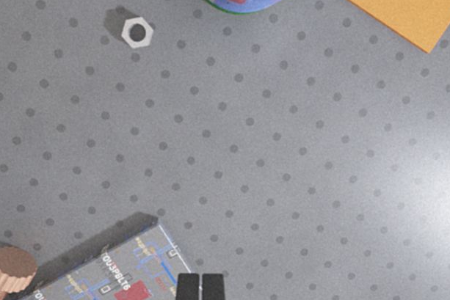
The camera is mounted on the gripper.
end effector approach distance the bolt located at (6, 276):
6.4 centimetres
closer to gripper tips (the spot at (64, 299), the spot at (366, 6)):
the spot at (64, 299)
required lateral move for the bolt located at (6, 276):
left
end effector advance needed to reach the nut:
8.9 centimetres
